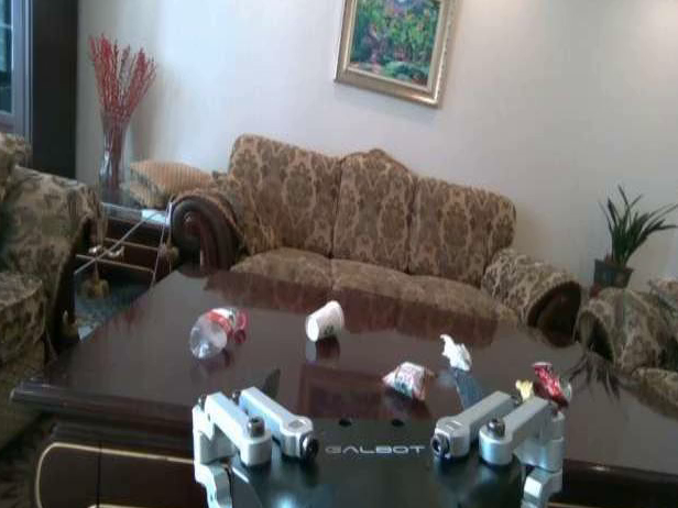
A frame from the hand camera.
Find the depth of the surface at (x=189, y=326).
0.96 meters
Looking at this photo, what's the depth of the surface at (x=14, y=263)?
1.23 meters
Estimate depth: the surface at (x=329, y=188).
2.47 meters
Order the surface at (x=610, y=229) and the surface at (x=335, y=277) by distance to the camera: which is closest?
the surface at (x=335, y=277)
